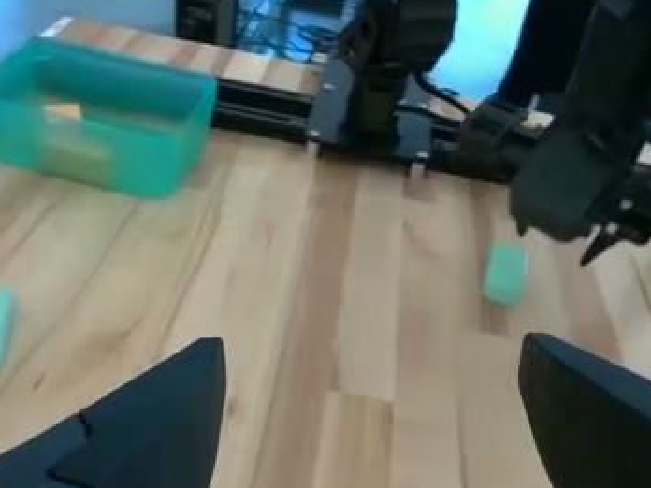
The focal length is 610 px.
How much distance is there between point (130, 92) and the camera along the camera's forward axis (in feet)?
1.938

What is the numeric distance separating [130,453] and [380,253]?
456 millimetres

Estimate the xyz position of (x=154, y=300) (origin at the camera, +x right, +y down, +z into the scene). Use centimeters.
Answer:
(-12.4, 4.1, 43.6)

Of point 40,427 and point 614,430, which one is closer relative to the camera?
point 614,430

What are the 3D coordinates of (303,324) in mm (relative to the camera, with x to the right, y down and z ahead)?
(-16, 59, 442)

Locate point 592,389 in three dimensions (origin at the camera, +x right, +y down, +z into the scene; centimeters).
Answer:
(3.6, 2.0, 8.3)

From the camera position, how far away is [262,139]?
62.6 cm

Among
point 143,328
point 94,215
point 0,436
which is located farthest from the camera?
point 94,215

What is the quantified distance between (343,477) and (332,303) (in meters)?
0.142

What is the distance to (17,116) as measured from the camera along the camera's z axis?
493 millimetres

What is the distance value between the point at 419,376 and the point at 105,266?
0.245 meters

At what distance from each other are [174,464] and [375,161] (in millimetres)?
562

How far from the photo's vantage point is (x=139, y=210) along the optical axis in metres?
0.508

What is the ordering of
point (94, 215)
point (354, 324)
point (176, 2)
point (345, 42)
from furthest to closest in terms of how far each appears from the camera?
point (176, 2), point (345, 42), point (94, 215), point (354, 324)

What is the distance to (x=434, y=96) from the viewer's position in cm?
70.7

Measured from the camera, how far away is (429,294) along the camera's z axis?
48.7 cm

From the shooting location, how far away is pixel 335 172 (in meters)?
0.599

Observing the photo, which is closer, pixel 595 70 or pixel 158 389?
pixel 158 389

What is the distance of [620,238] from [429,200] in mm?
197

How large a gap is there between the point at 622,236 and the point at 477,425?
0.164 meters

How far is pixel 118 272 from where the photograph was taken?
451 millimetres

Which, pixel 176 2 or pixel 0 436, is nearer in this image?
pixel 0 436

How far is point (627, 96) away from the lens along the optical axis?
35.5 centimetres
